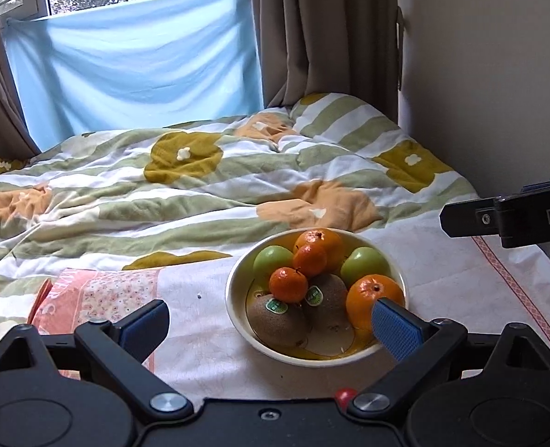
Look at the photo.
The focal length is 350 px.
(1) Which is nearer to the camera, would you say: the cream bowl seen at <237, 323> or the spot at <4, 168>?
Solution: The cream bowl seen at <237, 323>
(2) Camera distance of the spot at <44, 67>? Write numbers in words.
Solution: One hundred twenty-one centimetres
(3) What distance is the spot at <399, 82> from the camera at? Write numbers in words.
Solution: One hundred thirty-nine centimetres
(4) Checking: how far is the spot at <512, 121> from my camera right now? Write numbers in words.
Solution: Eighty-three centimetres
